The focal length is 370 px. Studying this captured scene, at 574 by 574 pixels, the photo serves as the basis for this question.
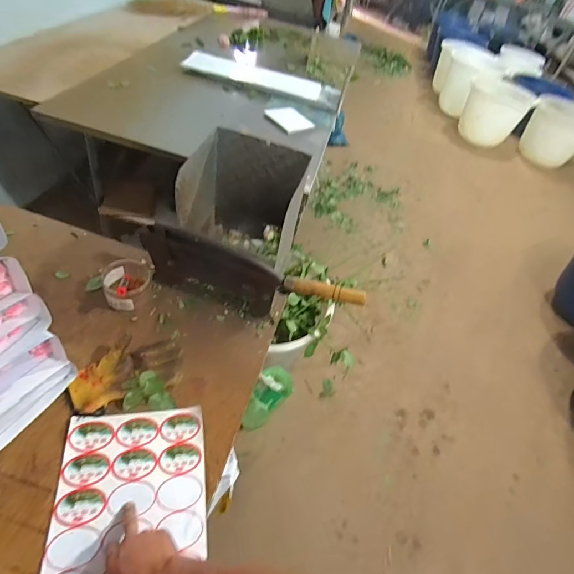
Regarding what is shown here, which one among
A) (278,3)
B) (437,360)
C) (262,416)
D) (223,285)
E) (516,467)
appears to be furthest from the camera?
(278,3)

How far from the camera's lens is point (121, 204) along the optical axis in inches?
62.95

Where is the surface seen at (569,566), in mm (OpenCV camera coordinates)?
(972, 961, 1285)

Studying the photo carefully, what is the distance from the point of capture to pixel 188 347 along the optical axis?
2.613 feet

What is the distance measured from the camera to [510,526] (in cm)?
134.9

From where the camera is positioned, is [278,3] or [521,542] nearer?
[521,542]

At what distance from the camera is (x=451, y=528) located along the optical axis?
1318 mm

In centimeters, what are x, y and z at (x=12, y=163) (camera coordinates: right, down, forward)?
(-118.4, -53.4, 161.3)

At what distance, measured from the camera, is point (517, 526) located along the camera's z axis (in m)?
1.353

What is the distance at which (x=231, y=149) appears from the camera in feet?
3.115

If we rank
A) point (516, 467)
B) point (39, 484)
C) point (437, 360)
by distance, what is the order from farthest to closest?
point (437, 360)
point (516, 467)
point (39, 484)

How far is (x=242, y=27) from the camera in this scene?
1992mm

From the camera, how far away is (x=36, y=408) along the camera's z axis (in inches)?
25.59

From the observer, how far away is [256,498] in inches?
52.02

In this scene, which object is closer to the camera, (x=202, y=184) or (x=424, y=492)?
(x=202, y=184)

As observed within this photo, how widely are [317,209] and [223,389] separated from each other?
1.783 m

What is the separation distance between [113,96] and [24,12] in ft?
1.966

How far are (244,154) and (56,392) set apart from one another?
0.675 m

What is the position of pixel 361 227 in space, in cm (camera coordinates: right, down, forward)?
(45.9, -36.7, 230.5)

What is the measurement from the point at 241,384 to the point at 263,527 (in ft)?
2.621

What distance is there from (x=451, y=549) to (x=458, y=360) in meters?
0.743

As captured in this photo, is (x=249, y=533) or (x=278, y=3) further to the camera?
(x=278, y=3)

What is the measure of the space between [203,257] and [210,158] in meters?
0.282
